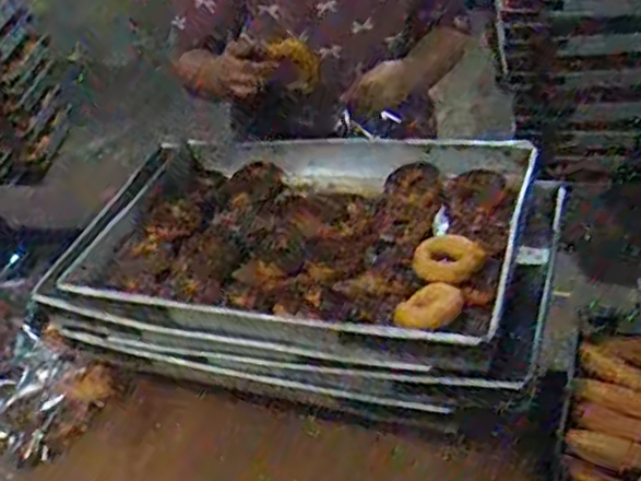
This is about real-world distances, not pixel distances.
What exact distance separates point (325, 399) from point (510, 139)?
440mm

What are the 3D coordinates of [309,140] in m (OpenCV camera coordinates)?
(-0.018, -0.166, 1.249)

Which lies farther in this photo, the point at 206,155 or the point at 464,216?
the point at 206,155

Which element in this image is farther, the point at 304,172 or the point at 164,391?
the point at 304,172

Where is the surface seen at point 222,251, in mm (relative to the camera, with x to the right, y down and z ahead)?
(-145, 17, 1115)

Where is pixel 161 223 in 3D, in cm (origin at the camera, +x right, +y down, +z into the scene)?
(-24.2, -2.6, 114.7)

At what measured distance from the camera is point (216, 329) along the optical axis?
0.95 m

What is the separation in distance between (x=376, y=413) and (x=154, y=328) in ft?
1.01

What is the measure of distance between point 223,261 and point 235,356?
17.6cm

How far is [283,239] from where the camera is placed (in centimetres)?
110.8

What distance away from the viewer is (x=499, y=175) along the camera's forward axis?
1075mm

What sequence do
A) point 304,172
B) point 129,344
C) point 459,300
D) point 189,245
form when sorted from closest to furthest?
point 459,300 → point 129,344 → point 189,245 → point 304,172

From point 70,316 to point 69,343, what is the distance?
0.04 m

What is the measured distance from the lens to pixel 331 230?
110.0cm

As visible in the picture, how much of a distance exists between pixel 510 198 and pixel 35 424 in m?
0.74

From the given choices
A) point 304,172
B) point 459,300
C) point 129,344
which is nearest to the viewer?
point 459,300

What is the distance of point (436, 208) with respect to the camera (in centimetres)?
106.7

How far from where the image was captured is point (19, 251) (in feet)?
4.52

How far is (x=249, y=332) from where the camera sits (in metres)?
0.94

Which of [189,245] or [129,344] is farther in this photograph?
[189,245]

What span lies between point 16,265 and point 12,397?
34.8 centimetres

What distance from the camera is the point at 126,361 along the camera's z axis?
1070mm

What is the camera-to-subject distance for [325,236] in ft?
3.61
